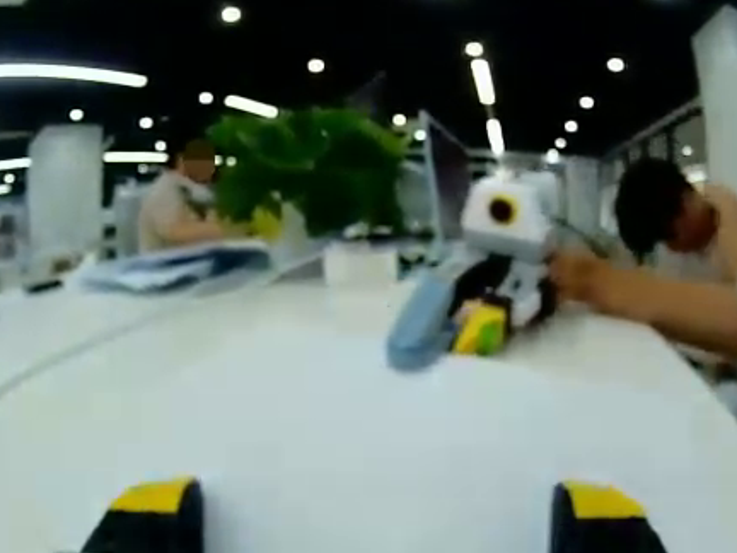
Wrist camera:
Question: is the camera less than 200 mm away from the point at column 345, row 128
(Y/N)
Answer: N

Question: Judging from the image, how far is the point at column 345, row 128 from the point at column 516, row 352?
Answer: The point at column 516, row 352 lies at a distance from the point at column 345, row 128 of about 391 mm.

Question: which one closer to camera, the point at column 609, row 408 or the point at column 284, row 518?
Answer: Out of the point at column 609, row 408 and the point at column 284, row 518, closest to the camera is the point at column 284, row 518.

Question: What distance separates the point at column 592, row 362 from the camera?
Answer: The distance from the camera to the point at column 592, row 362 is 223 mm.

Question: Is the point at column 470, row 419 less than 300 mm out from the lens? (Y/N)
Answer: Y

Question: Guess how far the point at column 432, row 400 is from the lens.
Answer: The camera is separated from the point at column 432, row 400 by 183 mm.

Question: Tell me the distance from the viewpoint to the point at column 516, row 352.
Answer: Looking through the camera, the point at column 516, row 352 is about 248 mm away.

